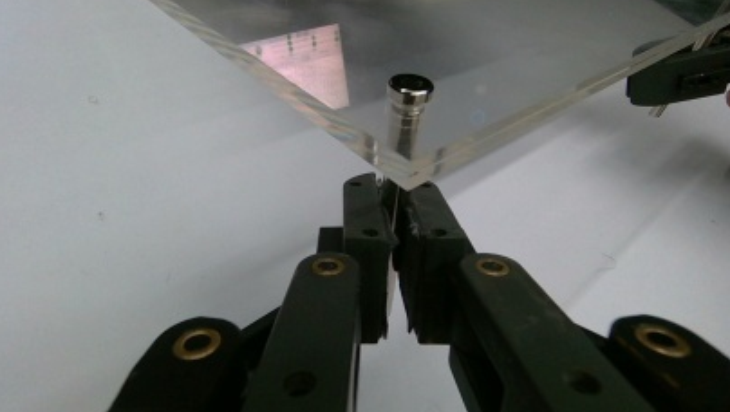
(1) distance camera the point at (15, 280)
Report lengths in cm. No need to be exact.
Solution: Depth: 12 centimeters.
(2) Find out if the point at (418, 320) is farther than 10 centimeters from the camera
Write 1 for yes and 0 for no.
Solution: 0
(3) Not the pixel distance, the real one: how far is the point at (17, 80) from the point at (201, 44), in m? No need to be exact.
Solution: The distance is about 0.08 meters.
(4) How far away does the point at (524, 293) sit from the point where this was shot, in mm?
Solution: Maybe 66 millimeters.
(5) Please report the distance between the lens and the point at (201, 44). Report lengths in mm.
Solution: Approximately 207 millimeters.
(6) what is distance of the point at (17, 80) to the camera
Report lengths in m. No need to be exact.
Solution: Estimated at 0.16 meters.
